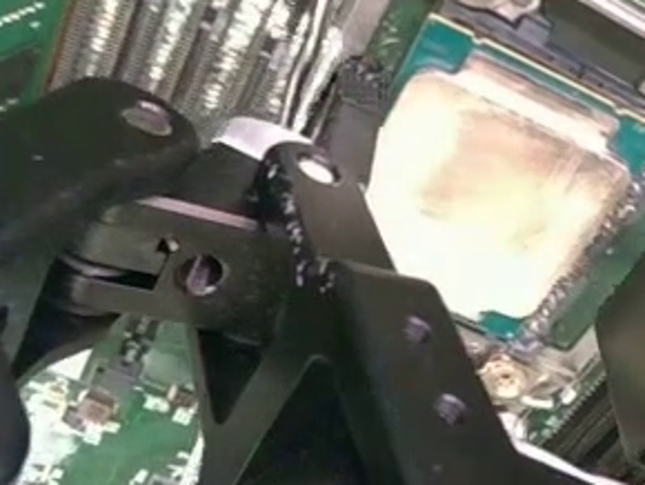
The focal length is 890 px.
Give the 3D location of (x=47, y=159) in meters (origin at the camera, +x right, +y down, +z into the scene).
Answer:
(-0.027, -0.008, 0.094)

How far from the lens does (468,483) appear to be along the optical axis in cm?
7.1

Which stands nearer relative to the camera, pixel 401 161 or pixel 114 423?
pixel 401 161

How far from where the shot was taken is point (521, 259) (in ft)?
0.518

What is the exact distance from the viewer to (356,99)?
0.485 ft

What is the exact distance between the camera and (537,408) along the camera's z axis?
18.7 centimetres

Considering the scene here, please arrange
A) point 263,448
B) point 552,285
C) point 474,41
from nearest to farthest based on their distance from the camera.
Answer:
1. point 263,448
2. point 474,41
3. point 552,285

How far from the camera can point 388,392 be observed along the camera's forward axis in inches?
3.02

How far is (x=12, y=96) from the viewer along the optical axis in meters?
0.145

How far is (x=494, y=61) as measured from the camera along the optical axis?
0.141 meters

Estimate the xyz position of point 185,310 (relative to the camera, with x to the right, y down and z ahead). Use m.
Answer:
(-0.016, 0.008, 0.111)

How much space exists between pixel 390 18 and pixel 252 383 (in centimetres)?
6.8

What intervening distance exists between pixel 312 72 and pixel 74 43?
0.127ft

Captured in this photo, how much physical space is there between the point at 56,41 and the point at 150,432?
0.097m

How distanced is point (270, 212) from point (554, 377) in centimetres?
9.3

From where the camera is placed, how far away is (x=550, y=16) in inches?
5.44

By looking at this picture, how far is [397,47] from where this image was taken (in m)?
0.145

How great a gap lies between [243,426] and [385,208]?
63mm

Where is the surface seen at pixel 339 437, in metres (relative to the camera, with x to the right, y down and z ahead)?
(0.002, 0.018, 0.080)

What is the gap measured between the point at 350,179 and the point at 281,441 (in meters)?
0.038

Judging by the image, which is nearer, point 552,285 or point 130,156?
point 130,156

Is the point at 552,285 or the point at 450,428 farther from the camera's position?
the point at 552,285

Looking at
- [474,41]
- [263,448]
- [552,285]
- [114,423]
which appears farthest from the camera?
[114,423]
